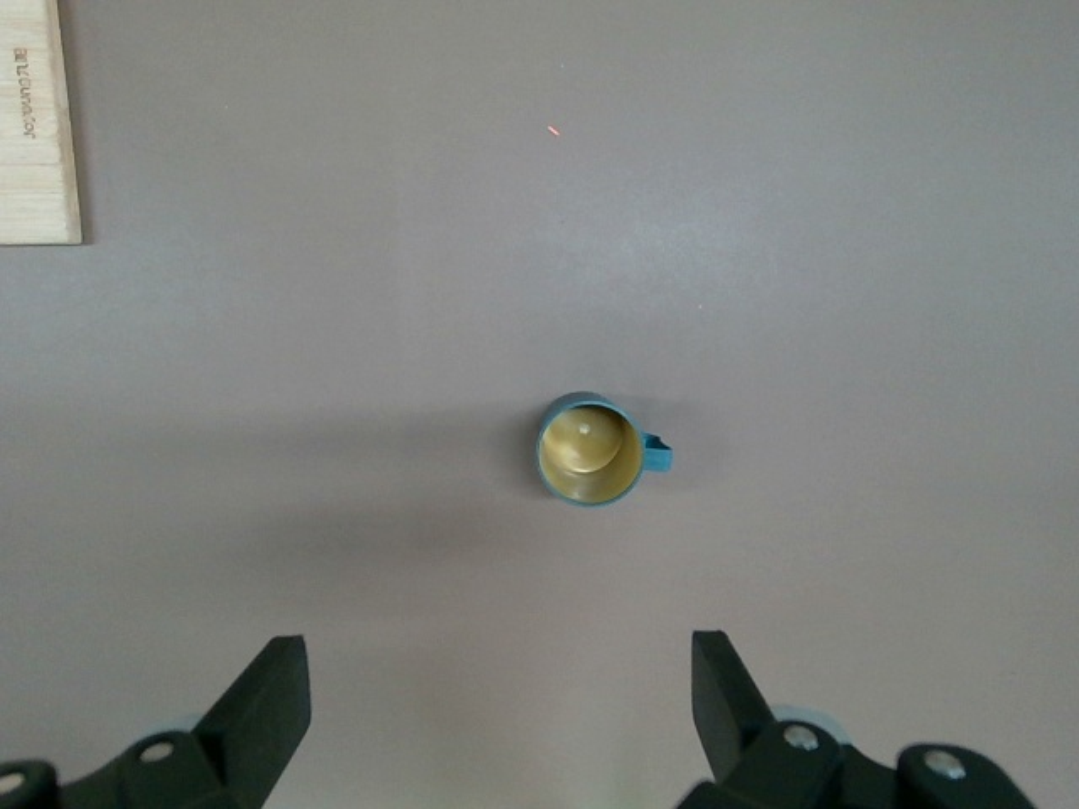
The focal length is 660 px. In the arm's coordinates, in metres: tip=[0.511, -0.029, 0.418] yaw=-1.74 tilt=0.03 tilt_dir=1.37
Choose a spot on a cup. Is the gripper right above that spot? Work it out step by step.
Cup: at (590, 450)
Going straight down, the gripper lands at: (541, 419)
Gap right in the image: about 0.044 m
Gap up in the image: about -0.028 m
Image right, in the arm's axes = (cos(yaw), sin(yaw)) = (cos(-1.74), sin(-1.74)) = (-0.168, -0.986)
Image up, in the arm's axes = (-sin(yaw), cos(yaw)) = (0.986, -0.168)
Move = gap right * image right + gap up * image up = 0.044 * (-0.168, -0.986) + (-0.028) * (0.986, -0.168) = (-0.035, -0.039) m
New position = tip + move = (0.511, -0.029) + (-0.035, -0.039) = (0.476, -0.068) m
Distance to move = sqrt((-0.035)^2 + (-0.039)^2) = 0.052 m
Lined up (within 0.02 m)? 0.052 >= 0.02, so no
